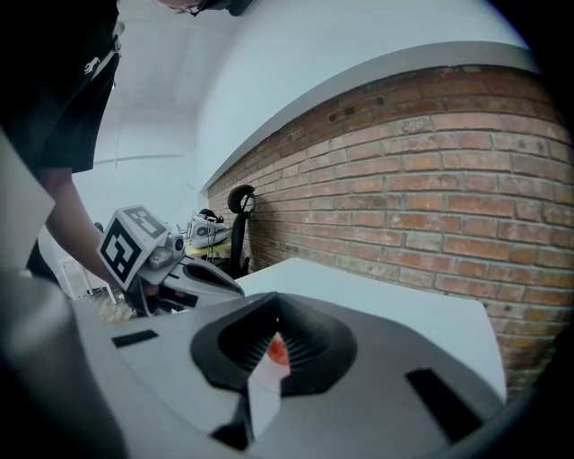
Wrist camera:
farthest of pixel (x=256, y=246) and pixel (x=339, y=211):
pixel (x=256, y=246)
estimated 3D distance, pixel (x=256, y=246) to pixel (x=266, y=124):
77.9cm
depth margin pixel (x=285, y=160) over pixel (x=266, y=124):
12.0cm
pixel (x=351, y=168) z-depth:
42.8cm
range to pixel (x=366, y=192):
40.6cm
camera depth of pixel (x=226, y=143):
84.4cm
